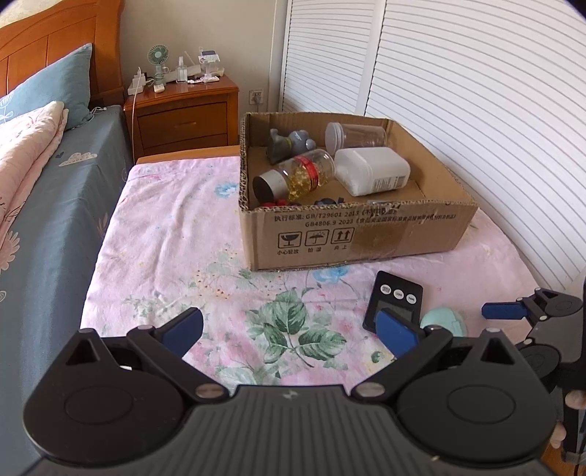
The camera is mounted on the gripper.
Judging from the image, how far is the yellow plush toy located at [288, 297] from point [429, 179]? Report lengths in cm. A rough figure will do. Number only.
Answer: Yellow plush toy not visible.
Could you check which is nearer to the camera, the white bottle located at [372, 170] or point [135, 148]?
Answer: white bottle located at [372, 170]
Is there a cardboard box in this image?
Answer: Yes.
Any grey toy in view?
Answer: Yes.
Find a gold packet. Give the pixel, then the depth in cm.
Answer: Not in the image.
